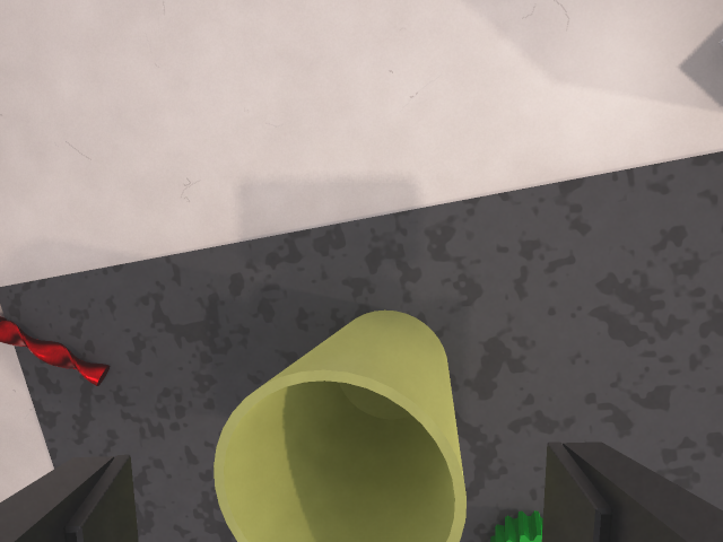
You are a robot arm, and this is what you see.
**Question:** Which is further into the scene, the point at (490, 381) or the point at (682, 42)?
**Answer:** point at (490, 381)

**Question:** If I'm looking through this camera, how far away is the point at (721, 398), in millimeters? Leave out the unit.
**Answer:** 224

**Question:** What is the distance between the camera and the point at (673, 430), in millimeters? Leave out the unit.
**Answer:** 231

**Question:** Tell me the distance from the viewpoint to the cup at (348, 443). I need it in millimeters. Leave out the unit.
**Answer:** 231

